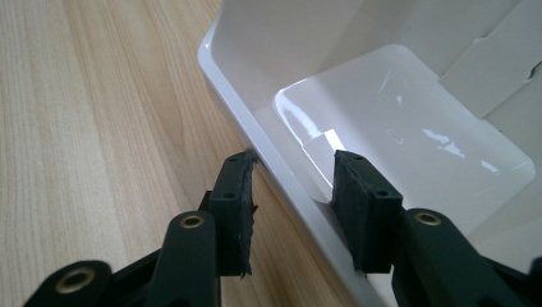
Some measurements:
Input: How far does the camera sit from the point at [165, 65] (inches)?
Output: 7.1 inches
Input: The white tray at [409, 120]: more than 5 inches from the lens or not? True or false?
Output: true
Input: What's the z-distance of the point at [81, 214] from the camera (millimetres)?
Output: 131 millimetres
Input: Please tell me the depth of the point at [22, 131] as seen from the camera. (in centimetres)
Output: 14.7 centimetres
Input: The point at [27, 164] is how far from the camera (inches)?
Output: 5.5 inches
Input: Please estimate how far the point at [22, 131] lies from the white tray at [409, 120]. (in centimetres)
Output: 22.5 centimetres
